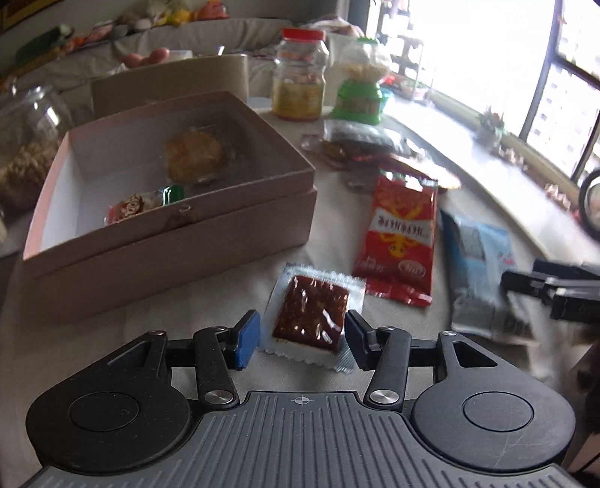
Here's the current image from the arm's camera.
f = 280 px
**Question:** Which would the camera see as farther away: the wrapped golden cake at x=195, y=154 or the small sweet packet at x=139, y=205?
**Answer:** wrapped golden cake

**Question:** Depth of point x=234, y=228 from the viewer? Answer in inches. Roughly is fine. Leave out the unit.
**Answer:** 7

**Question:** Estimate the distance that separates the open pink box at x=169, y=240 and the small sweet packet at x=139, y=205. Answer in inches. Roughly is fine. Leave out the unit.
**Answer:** 3

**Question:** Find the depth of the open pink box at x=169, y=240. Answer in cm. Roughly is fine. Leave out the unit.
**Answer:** 15

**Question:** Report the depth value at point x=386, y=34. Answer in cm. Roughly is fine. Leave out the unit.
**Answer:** 270

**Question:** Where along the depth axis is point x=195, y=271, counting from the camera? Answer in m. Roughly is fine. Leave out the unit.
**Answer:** 0.17

